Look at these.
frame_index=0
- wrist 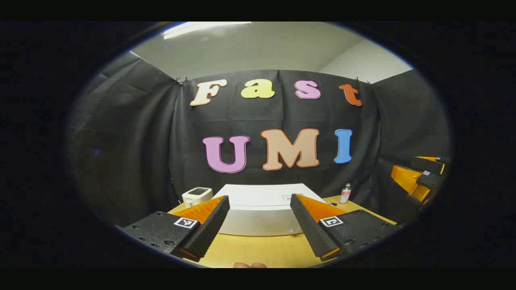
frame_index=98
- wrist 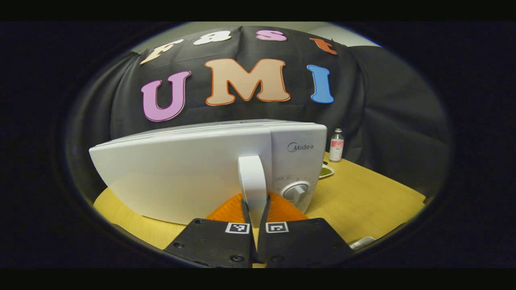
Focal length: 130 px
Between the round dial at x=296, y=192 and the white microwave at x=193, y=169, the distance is 12.7 cm.
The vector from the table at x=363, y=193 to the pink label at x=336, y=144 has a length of 26.1 cm.
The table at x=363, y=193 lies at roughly 26.0 cm from the camera.
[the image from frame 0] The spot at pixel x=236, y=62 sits 116.7 cm from the camera.
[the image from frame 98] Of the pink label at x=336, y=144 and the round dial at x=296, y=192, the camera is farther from the pink label.
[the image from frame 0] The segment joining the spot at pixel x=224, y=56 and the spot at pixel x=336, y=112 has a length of 142.4 cm.
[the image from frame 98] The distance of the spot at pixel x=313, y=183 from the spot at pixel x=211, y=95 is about 51.7 cm.
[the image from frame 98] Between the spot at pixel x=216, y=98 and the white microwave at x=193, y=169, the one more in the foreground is the white microwave at x=193, y=169.
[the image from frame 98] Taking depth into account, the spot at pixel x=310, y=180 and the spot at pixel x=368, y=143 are 84.2 cm apart.
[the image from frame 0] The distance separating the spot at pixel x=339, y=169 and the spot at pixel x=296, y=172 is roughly 29.0 cm.
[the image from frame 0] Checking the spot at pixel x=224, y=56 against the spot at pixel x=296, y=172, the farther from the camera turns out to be the spot at pixel x=224, y=56.
